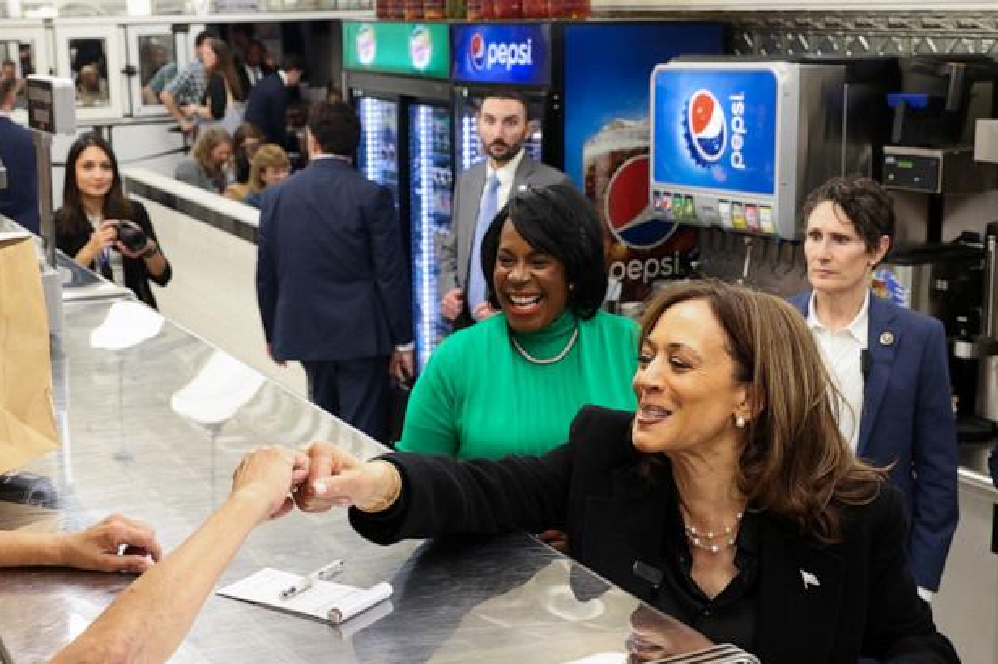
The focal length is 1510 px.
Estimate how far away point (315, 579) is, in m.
1.938
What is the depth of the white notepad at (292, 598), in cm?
188.7
